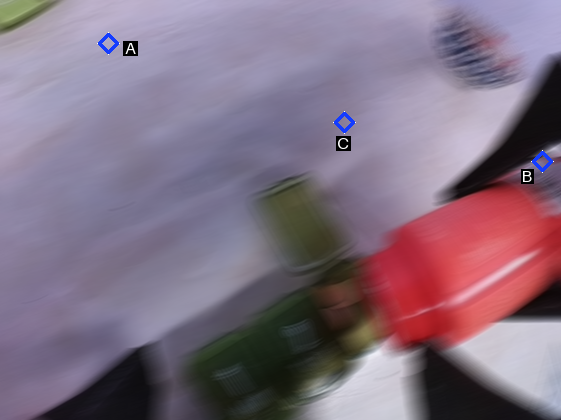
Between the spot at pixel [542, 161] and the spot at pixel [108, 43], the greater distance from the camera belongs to the spot at pixel [108, 43].
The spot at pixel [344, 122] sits 197 millimetres from the camera.
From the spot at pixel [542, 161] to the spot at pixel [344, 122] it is 128 millimetres.
